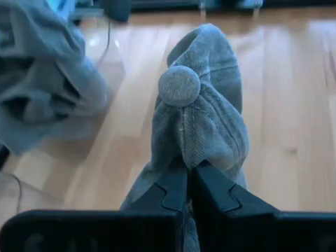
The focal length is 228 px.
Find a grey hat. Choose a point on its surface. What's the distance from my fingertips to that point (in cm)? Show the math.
Where the fingertips would meet: pixel (188, 168), depth ≈ 11.0 cm
Grey hat: pixel (202, 115), depth ≈ 10.4 cm
Ahead = object depth − fingertip depth = 10.4 − 11.0 = -0.6 cm
Right of the fingertips ≈ 0.6 cm
Down from the fingertips ≈ -2.5 cm
Total distance = √(ahead² + right² + down²) = √((-0.6)² + 0.6² + (-2.5)²) = 2.6 cm
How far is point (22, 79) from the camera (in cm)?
26.8
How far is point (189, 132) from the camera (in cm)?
10.1
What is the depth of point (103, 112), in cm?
41.6
